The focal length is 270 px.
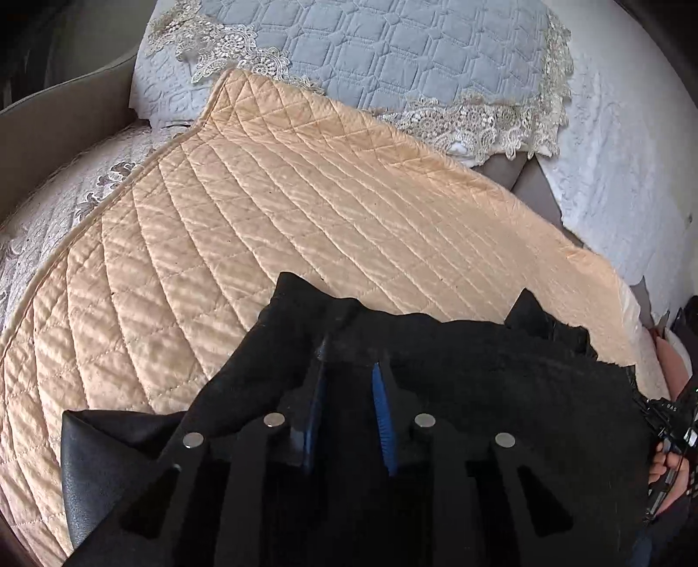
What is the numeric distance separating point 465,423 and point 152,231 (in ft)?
0.69

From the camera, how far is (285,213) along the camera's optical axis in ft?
0.63

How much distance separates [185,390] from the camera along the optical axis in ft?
0.30

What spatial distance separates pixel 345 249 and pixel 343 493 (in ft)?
0.50

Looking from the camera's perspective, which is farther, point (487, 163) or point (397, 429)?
point (487, 163)

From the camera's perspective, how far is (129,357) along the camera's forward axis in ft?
0.29

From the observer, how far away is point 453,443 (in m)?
0.06

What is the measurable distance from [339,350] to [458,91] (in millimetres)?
384

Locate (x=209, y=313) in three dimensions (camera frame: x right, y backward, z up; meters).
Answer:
(-0.067, -0.120, -0.007)

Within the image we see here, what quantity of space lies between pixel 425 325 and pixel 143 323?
0.487 feet

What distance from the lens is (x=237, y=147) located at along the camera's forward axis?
9.04 inches

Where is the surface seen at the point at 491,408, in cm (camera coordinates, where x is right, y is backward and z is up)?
(7.8, -11.8, -5.8)

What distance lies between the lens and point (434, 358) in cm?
13.2

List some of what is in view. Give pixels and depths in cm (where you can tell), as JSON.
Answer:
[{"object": "white textured pillow", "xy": [624, 153]}, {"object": "peach quilted cover", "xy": [284, 218], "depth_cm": 18.8}, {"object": "large black garment", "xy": [480, 371], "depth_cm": 13.1}]

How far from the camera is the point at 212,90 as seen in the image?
0.22m

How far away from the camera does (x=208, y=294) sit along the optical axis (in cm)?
12.6

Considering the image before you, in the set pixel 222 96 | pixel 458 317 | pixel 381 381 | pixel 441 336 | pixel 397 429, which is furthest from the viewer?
pixel 222 96
